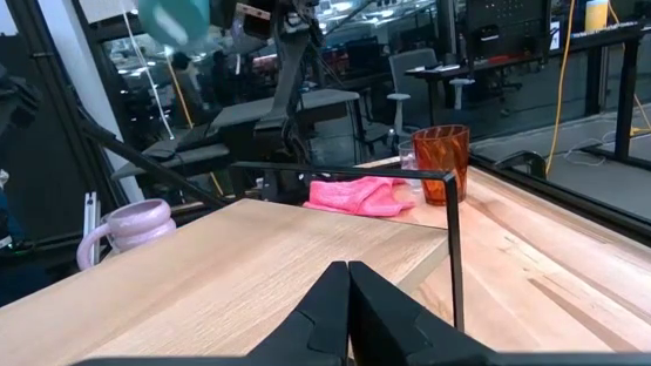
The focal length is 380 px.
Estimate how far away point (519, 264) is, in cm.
42.3
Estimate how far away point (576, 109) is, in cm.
442.3
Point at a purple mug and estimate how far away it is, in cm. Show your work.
Location: (138, 222)
Endpoints: (78, 249), (169, 210)
Apparent size = sqrt((169 - 78)^2 + (249 - 210)^2) = 99 px
True size: about 13.1 cm
Depth = focal length * true size / apparent size = 380 * 13.1 / 99 = 50.3 cm
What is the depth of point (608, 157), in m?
3.138
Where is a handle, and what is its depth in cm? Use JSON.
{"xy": [100, 232], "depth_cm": 52.7}
